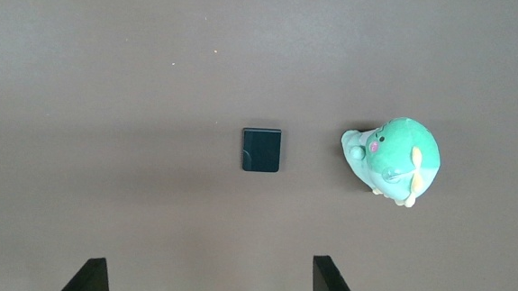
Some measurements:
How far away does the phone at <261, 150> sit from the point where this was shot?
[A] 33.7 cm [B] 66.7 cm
B
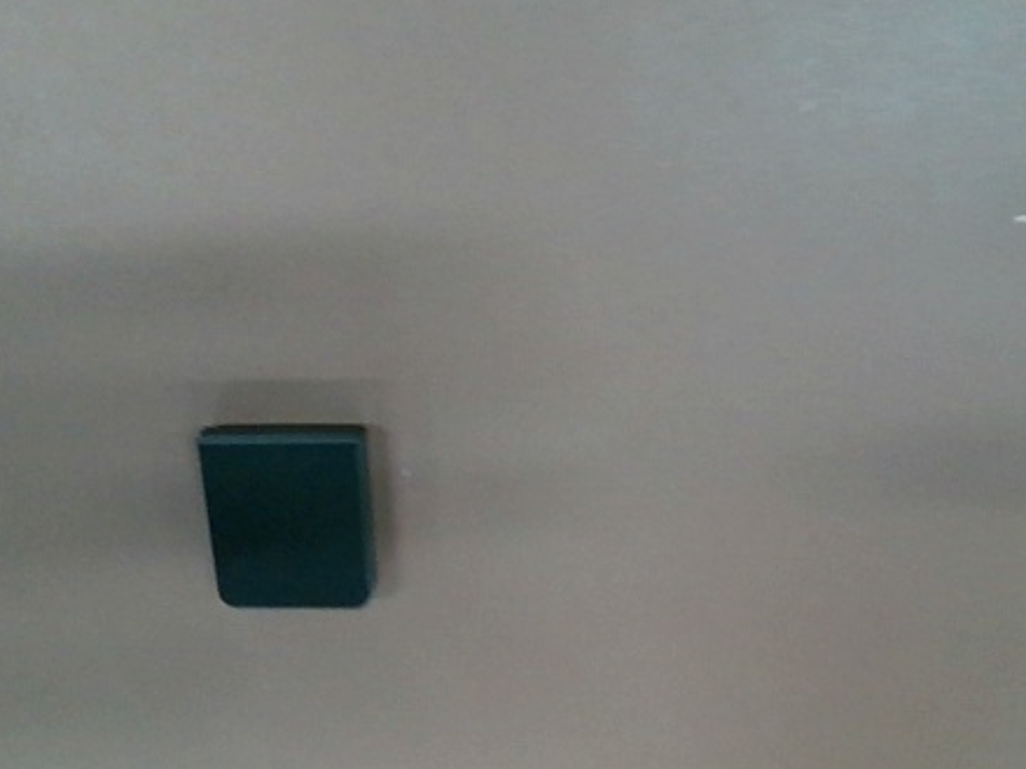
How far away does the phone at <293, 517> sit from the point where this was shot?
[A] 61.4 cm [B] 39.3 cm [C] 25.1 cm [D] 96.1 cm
B
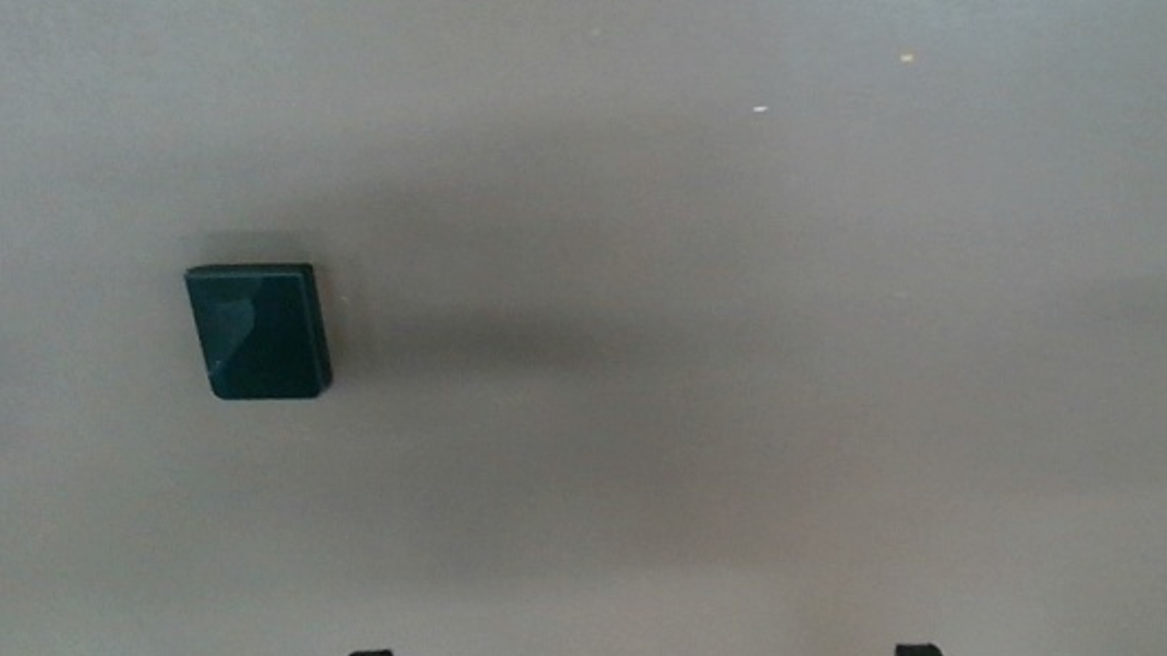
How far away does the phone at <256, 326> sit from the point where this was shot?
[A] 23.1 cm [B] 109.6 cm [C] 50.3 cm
C
